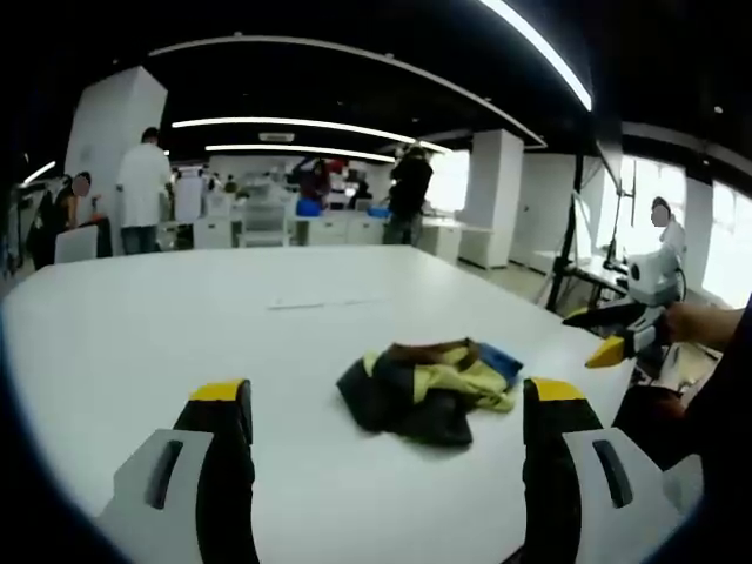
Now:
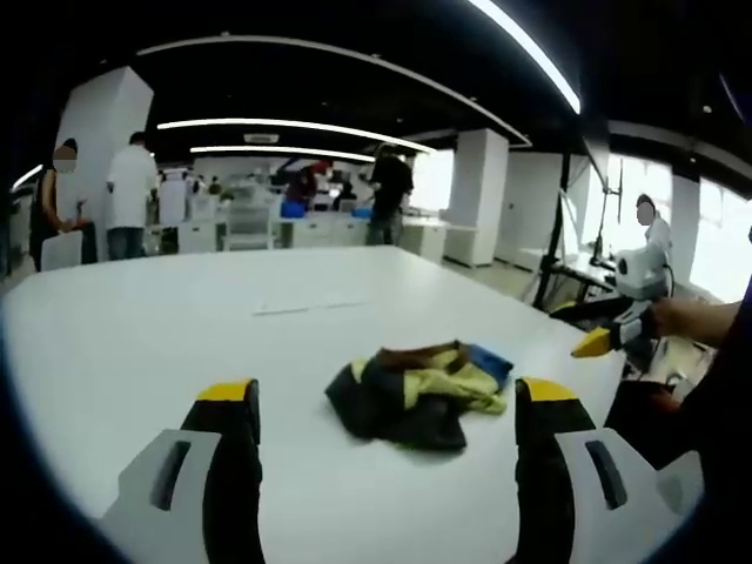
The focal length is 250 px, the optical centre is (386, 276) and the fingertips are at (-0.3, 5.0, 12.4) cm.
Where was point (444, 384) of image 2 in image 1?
[453, 380]
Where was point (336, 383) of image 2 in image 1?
[348, 376]
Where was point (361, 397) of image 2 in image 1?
[372, 391]
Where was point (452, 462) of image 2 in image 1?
[459, 457]
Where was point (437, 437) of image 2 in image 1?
[446, 433]
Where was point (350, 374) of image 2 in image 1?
[362, 367]
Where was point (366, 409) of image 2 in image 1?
[376, 403]
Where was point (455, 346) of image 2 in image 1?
[465, 343]
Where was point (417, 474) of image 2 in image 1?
[424, 469]
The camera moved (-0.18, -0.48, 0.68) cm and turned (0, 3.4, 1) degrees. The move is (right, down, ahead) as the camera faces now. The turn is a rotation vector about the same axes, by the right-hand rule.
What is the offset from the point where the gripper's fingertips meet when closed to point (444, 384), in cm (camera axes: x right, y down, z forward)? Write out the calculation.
Same point in image 1: (453, 380)
Lens distortion: small
Corrected for the turn = (453, 380) rotated by (0, -3.4, -1) degrees = (439, 377)
Disparity in y = 377 - 384 = -7 px, too small to triangulate
Estimated depth ≈ 27.9 cm
Right of the camera ≈ 7.1 cm
Down from the camera ≈ 13.2 cm
From the fingertips = (right, down, depth) - fingertips = (7.1, 13.2, 27.9) - (-0.3, 5.0, 12.4) = (7.4, 8.2, 15.5) cm
Would the fingertips close on that exact spot? no
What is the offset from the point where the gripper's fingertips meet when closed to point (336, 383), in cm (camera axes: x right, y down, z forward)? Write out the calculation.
Same point in image 1: (348, 376)
Lens distortion: small
Corrected for the turn = (348, 376) rotated by (0, -3.4, -1) degrees = (334, 378)
Disparity in y = 378 - 383 = -5 px, too small to triangulate
Estimated depth ≈ 29.1 cm
Right of the camera ≈ -6.3 cm
Down from the camera ≈ 13.5 cm
From the fingertips = (right, down, depth) - fingertips = (-6.3, 13.5, 29.1) - (-0.3, 5.0, 12.4) = (-6.0, 8.5, 16.7) cm
Would the fingertips close on that exact spot? no
